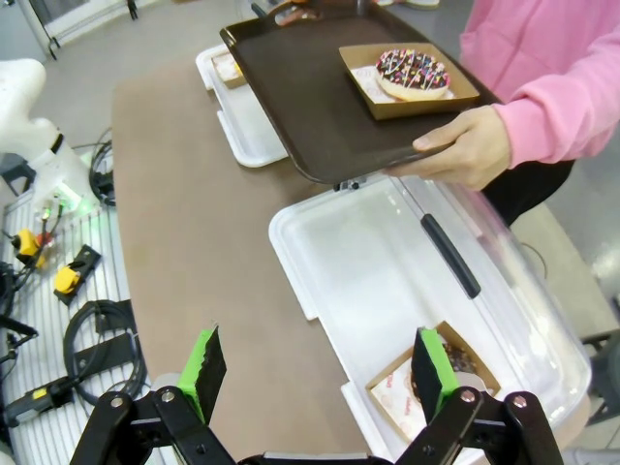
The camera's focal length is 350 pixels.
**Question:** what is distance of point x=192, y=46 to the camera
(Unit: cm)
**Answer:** The camera sees point x=192, y=46 at a depth of 243 centimetres.

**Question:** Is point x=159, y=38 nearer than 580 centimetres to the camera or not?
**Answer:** Yes.

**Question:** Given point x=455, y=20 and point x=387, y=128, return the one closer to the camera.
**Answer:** The nearer to the camera, of point x=455, y=20 and point x=387, y=128, is point x=387, y=128.

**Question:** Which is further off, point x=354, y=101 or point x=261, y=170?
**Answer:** For point x=354, y=101 versus point x=261, y=170, the deeper object is point x=261, y=170.

